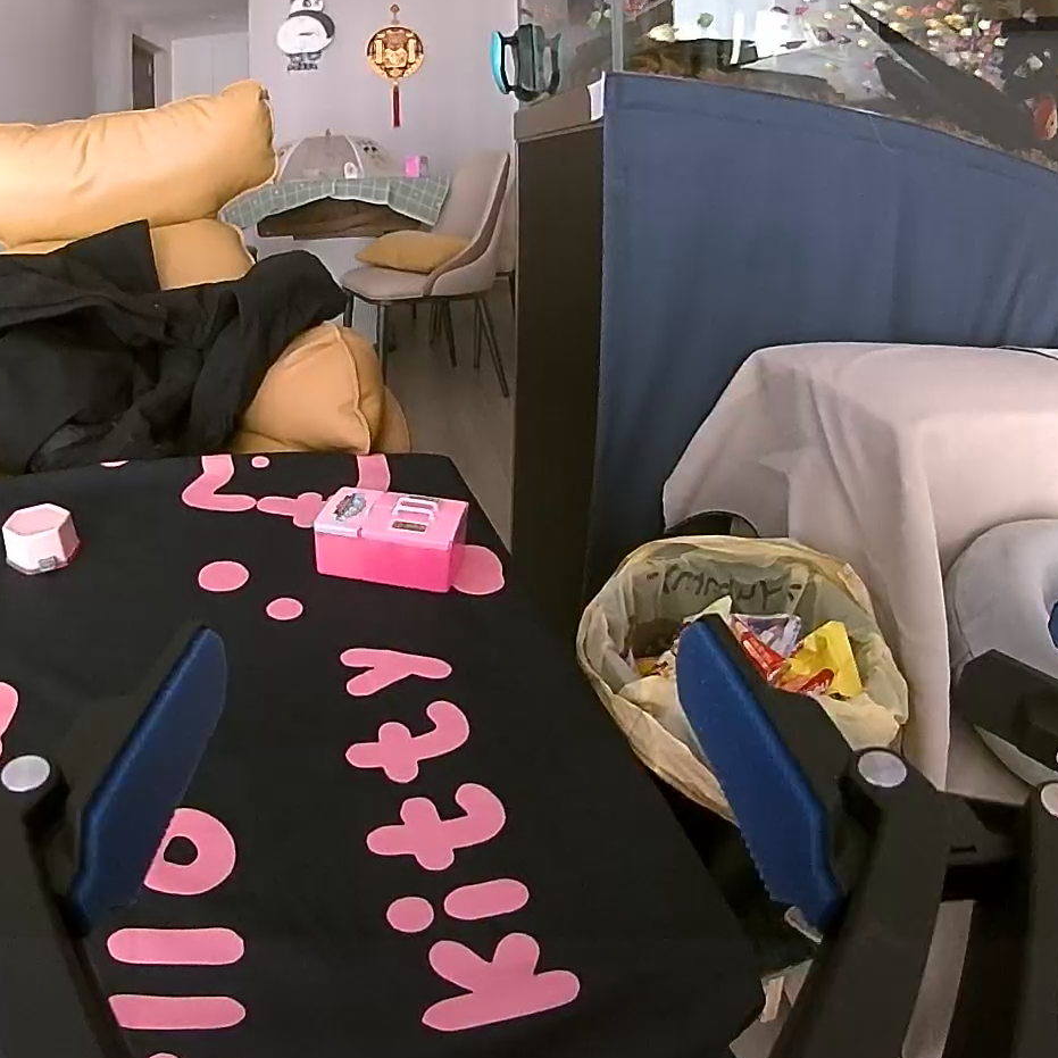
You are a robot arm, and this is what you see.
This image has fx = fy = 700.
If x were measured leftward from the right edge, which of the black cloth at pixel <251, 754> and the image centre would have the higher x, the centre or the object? the object
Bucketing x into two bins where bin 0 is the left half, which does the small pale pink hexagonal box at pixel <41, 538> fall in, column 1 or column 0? column 0
